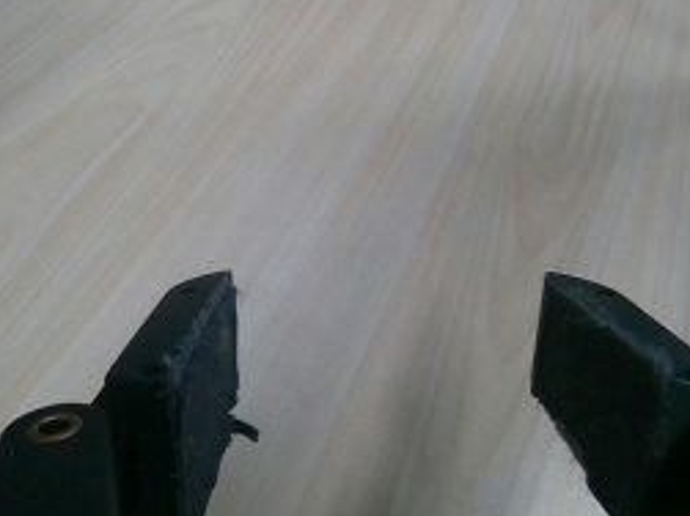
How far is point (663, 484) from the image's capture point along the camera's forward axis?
0.07 meters

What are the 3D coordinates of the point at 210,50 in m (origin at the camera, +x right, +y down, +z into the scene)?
(-0.061, -0.094, 0.272)

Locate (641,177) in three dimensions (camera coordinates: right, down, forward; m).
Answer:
(0.110, -0.030, 0.224)

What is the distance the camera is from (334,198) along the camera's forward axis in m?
0.21

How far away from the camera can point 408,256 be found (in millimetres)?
198

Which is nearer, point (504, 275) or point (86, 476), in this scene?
point (86, 476)

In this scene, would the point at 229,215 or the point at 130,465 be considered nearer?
the point at 130,465

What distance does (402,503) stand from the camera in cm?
14.7

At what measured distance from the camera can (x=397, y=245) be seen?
201 millimetres

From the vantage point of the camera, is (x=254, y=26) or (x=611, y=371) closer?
(x=611, y=371)

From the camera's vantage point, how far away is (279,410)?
0.533 ft

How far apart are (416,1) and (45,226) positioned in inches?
8.15

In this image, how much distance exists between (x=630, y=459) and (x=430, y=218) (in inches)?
5.45

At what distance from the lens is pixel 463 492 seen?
5.88 inches

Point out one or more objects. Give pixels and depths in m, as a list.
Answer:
- table (303, 86): 0.256 m

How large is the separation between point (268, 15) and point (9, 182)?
145mm

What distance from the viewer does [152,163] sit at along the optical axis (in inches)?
8.85
